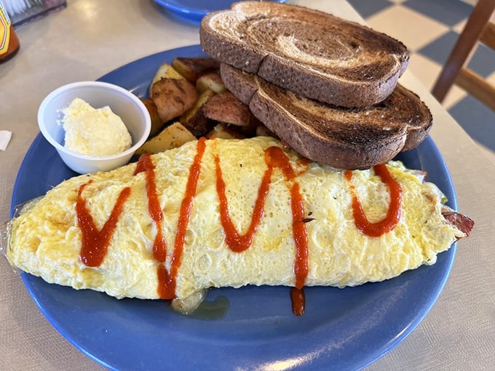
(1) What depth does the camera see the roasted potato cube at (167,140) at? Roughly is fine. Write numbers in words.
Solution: Thirty-eight centimetres.
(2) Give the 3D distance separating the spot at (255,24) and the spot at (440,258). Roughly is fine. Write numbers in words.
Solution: Nineteen centimetres.
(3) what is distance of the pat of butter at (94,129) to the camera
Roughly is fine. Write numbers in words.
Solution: Thirty-seven centimetres.
